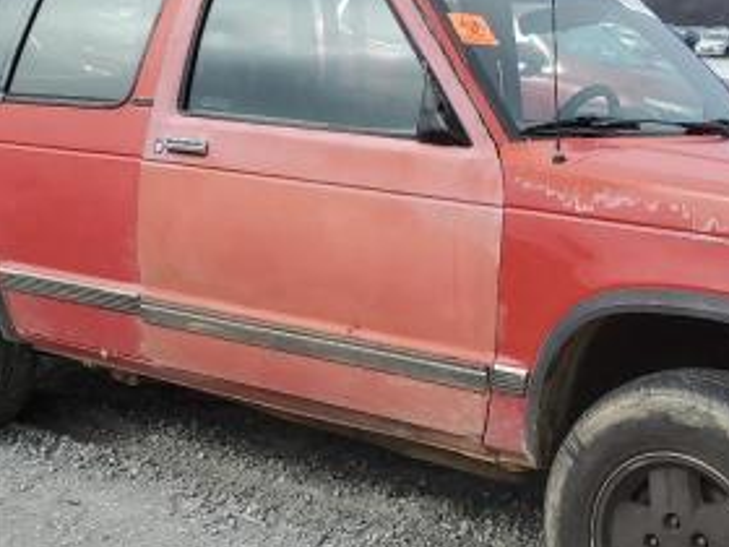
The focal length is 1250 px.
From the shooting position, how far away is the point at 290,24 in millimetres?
3939

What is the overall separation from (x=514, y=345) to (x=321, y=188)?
2.49 ft

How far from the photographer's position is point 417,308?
11.6ft

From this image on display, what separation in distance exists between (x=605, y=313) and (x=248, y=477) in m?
1.91

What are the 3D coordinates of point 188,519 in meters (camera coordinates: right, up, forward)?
(-0.58, -0.82, 4.27)

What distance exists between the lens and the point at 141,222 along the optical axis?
419cm

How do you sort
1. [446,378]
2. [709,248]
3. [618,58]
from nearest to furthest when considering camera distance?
[709,248], [446,378], [618,58]

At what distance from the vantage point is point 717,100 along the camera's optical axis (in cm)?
424

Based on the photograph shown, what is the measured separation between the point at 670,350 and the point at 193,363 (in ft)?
5.20

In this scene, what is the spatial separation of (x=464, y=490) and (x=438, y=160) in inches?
58.9

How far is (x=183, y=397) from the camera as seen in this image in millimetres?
5491

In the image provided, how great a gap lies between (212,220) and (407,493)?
3.98ft

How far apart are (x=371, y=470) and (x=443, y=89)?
1.71 meters

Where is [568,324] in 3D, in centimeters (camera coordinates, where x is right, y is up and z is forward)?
(52, -13, 318)

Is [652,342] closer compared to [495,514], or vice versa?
[652,342]

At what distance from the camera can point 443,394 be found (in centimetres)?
351

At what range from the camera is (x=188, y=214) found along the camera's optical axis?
4053 mm

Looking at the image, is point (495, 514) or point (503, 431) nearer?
point (503, 431)

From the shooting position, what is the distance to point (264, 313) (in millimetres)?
3898

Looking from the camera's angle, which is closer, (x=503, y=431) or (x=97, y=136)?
(x=503, y=431)

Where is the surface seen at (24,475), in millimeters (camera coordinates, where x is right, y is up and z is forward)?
(-1203, -725, 4684)

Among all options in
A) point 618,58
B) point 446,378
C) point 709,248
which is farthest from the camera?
point 618,58

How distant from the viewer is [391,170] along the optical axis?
3.54 m
